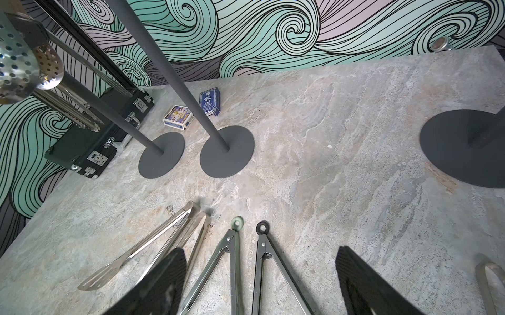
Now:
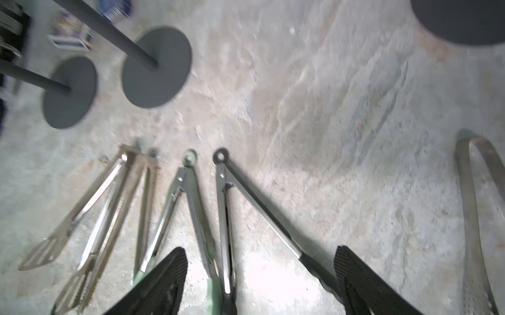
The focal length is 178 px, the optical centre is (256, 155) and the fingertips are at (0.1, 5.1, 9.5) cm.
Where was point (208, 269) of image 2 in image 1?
out of view
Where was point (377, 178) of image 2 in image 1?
[401, 282]
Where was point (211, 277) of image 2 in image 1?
out of view
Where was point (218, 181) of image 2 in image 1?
[258, 249]
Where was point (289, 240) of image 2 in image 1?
out of view
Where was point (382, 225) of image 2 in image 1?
out of view
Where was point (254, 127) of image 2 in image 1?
[294, 210]
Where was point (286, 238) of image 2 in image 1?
out of view
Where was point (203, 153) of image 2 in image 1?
[249, 222]
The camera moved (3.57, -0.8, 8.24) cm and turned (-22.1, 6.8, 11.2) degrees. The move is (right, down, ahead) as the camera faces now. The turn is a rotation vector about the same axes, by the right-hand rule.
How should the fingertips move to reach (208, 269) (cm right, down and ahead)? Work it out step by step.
Same point in image 1: out of view, so can't triangulate
Estimated depth ≈ 22.9 cm
Right of the camera ≈ -6.3 cm
Down from the camera ≈ 13.7 cm
From the fingertips = (right, down, depth) - fingertips = (-6.3, 13.7, 22.9) - (0.1, 5.1, 9.5) = (-6.4, 8.6, 13.4) cm
Would closing now pinch that exact spot? no
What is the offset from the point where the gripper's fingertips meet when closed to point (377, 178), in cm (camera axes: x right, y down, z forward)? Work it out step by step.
Same point in image 1: (401, 282)
Lens distortion: small, but non-square pixels can throw off triangulation
Estimated depth ≈ 21.4 cm
Right of the camera ≈ 14.5 cm
Down from the camera ≈ 2.6 cm
From the fingertips = (right, down, depth) - fingertips = (14.5, 2.6, 21.4) - (0.1, 5.1, 9.5) = (14.4, -2.5, 11.9) cm
Would closing now pinch that exact spot? no
